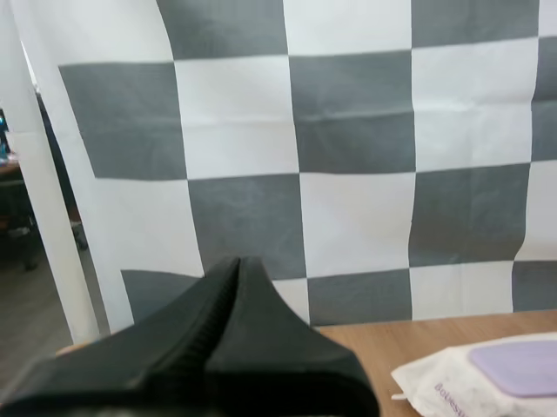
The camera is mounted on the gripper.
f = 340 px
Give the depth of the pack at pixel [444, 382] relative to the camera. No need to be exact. 34 cm.
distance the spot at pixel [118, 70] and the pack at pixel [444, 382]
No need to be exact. 52 cm.
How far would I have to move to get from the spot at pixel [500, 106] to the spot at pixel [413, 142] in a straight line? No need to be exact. 12 cm.
